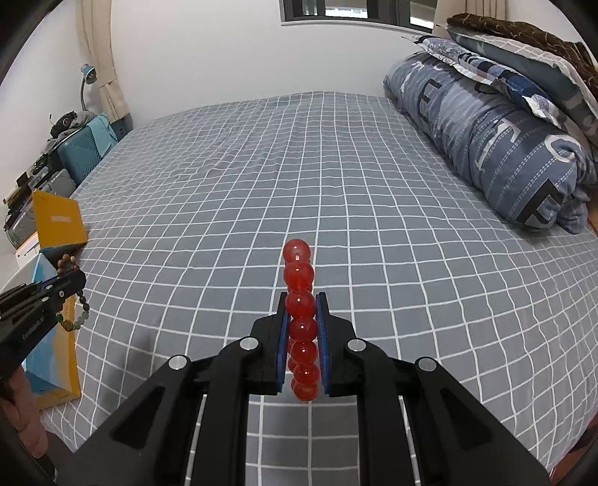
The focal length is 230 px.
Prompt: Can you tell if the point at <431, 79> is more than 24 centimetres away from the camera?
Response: Yes.

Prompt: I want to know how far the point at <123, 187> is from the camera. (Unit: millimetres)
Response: 576 millimetres.

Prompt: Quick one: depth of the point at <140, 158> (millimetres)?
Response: 714 millimetres.

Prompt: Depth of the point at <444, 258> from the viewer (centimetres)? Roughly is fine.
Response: 31 centimetres.

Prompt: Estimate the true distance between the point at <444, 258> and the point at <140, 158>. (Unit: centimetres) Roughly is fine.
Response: 104 centimetres.

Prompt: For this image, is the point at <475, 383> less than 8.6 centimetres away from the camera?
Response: No.

